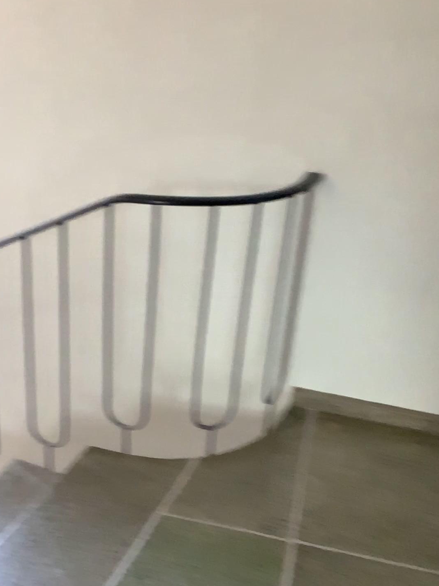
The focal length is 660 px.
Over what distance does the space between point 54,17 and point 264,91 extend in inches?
28.9

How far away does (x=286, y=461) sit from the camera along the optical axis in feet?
7.43

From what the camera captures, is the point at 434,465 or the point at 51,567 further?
the point at 434,465

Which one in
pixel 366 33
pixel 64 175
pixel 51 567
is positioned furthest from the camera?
pixel 64 175

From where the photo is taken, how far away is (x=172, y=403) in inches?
107

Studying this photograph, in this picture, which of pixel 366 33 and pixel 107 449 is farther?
pixel 107 449

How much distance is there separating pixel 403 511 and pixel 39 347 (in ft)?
5.09

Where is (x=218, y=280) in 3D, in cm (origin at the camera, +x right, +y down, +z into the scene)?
(0, -5, 245)

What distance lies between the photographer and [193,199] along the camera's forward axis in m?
1.98

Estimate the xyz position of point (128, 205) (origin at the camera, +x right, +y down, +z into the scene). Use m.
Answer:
(-0.30, -0.29, 2.21)

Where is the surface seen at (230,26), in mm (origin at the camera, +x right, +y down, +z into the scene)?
(35, -831, 2070)

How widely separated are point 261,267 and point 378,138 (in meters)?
0.61

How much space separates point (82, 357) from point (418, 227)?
4.69 ft

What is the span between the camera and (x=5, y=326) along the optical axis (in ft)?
9.01

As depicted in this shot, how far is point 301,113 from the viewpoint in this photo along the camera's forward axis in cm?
213

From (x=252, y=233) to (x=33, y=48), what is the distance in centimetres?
97

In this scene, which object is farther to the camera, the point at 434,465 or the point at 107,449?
the point at 107,449

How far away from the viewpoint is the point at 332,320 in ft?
7.94

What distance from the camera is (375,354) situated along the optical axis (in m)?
2.43

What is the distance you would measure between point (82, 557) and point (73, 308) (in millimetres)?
1042

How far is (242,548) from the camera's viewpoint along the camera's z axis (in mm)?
1924

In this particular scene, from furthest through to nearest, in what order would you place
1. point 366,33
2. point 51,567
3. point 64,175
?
1. point 64,175
2. point 366,33
3. point 51,567

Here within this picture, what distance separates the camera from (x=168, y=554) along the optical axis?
1875mm
